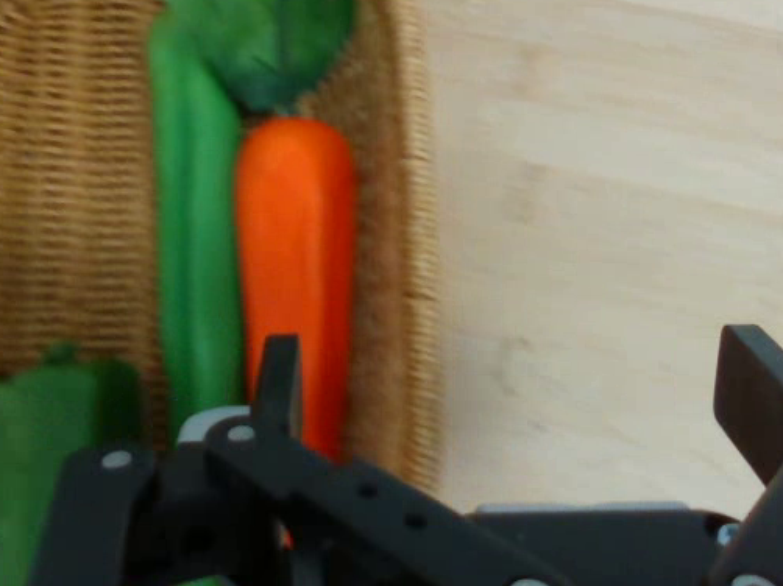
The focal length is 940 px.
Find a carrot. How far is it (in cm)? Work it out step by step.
Position in the image: (295, 268)
Edges: (240, 289), (353, 289)
Span in pixels = 353 - 240 = 113 px
Physical span ≈ 4.0 cm
Depth = focal length · physical span / span in pixels = 940 · 4.0 / 113 = 33.3 cm
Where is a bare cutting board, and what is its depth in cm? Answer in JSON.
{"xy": [601, 189], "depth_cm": 36.2}
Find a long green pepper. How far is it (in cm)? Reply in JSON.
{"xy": [198, 253], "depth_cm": 33.3}
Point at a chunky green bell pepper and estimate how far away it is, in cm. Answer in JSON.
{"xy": [2, 479], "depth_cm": 29.4}
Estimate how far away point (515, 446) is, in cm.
34.8
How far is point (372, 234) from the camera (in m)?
0.338
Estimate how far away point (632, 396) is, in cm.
34.7
